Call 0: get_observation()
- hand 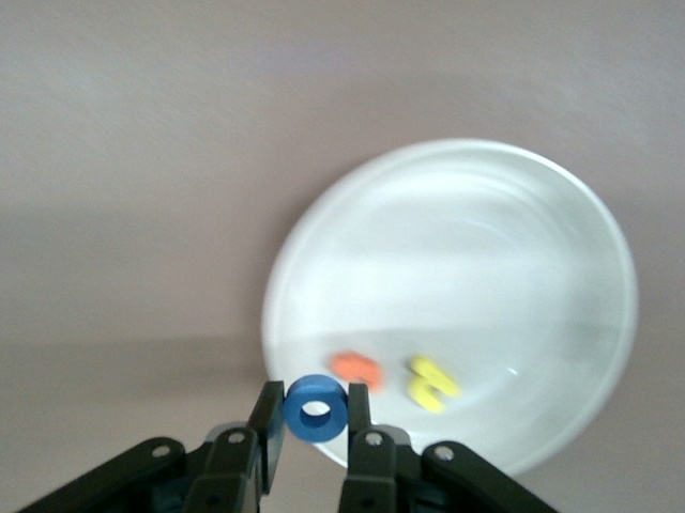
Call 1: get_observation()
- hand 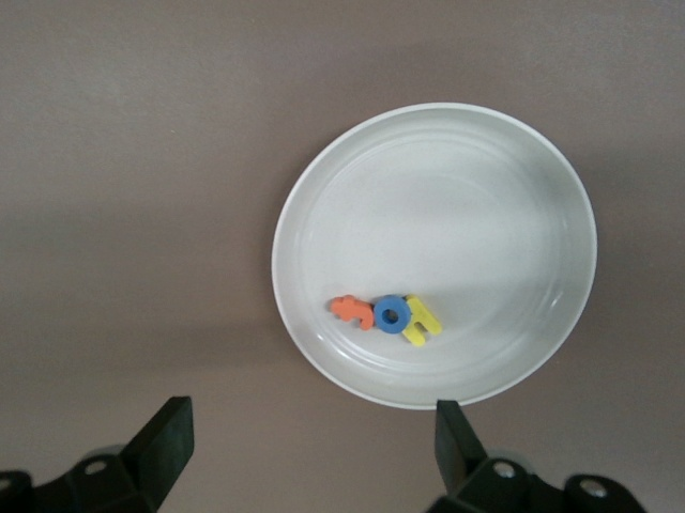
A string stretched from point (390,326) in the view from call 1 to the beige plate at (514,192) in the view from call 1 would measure 12 cm.
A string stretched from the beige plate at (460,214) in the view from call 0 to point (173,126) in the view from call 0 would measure 16 cm.
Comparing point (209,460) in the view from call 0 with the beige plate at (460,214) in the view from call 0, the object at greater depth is the beige plate at (460,214) in the view from call 0.
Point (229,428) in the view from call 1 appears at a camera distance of 32 cm.
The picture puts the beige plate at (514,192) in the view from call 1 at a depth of 25 cm.
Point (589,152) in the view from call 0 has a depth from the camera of 23 cm.
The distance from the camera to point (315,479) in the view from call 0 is 26 cm.
